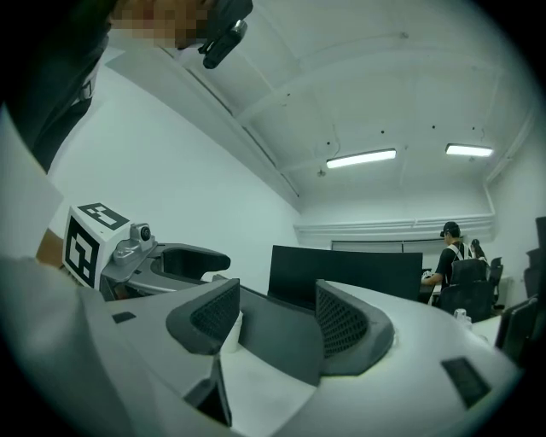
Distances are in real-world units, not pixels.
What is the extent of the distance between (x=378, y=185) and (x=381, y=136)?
1257 mm

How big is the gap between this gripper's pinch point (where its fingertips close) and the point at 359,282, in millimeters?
444

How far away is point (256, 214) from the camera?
214.2cm

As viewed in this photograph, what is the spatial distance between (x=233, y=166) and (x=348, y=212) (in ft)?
8.914

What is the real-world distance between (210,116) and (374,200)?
3.790m

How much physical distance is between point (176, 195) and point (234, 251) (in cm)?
101.3

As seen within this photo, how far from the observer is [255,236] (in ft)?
6.812

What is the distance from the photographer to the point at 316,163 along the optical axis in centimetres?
253.0

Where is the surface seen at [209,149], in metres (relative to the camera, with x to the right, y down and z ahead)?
(-0.880, -0.907, 1.492)

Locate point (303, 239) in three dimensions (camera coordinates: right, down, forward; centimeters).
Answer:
(78.1, 61.0, 350.5)

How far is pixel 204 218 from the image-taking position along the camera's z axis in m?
1.406

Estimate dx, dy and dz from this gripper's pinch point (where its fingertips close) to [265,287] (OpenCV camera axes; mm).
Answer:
(-165, 1201, 2035)

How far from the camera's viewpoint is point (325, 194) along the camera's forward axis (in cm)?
338.4

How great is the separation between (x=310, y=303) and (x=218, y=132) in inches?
101.69

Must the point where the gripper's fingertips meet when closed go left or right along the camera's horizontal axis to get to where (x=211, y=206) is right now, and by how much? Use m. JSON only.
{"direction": "left", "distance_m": 0.786}

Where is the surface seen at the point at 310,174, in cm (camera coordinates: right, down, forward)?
(92.4, -111.5, 316.8)

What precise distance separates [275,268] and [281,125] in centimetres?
254.6

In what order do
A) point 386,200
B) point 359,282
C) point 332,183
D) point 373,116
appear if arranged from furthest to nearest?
1. point 332,183
2. point 386,200
3. point 373,116
4. point 359,282

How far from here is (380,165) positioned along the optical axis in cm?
223.6

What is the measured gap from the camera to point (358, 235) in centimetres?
265.9

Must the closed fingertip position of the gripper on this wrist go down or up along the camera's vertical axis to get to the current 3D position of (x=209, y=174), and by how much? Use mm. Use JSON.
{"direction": "up", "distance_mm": 603}

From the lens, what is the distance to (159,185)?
1.013 metres

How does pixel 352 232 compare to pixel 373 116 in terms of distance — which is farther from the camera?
pixel 352 232

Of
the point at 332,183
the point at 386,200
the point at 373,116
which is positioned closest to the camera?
the point at 373,116

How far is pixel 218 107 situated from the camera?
171.0 centimetres

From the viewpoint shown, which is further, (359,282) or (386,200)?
(386,200)
